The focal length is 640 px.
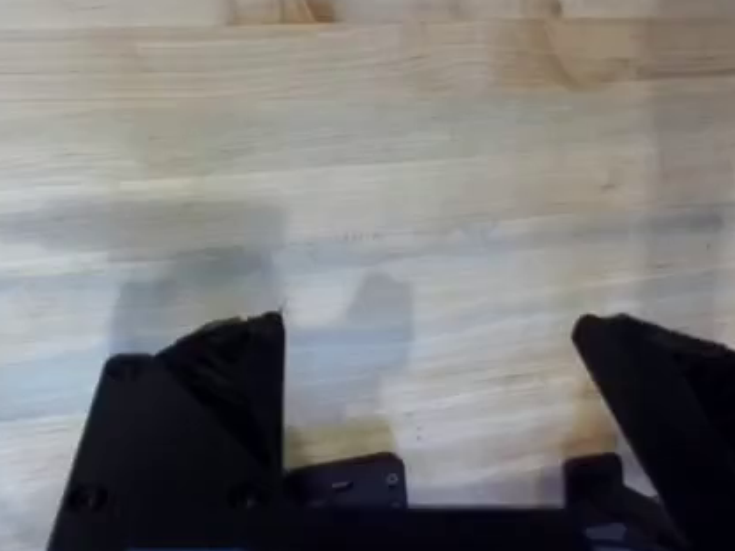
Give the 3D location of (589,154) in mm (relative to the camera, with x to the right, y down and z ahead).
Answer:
(157, -87, 487)

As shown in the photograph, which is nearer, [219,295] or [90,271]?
[90,271]

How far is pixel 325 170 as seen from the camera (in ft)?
1.378

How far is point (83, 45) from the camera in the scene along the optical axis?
36.4 cm

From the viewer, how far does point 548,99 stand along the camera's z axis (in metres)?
0.473

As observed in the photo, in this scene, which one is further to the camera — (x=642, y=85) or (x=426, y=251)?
(x=642, y=85)

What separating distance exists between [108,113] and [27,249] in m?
0.095

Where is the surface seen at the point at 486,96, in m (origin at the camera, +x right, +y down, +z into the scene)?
(0.080, -0.123, 0.457)

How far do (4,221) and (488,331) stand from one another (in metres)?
0.325

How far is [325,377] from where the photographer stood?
0.428 m

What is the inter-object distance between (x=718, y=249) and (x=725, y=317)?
5.3 cm

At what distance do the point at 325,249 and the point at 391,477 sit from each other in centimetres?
15.8

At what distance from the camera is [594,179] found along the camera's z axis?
1.608ft

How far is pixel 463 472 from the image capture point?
0.467 metres

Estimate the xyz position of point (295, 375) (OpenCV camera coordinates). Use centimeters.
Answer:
(-4.7, 6.6, 41.9)

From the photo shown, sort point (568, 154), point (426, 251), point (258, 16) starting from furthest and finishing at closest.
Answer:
point (568, 154) → point (426, 251) → point (258, 16)

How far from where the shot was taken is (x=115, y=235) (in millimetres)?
376

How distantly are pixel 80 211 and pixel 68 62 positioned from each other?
0.087 meters

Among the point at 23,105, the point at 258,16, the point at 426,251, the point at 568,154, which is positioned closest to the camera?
the point at 23,105

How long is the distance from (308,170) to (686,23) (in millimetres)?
309

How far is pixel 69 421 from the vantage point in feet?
1.219

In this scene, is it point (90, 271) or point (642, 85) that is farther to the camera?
point (642, 85)

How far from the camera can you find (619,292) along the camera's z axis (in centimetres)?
50.3
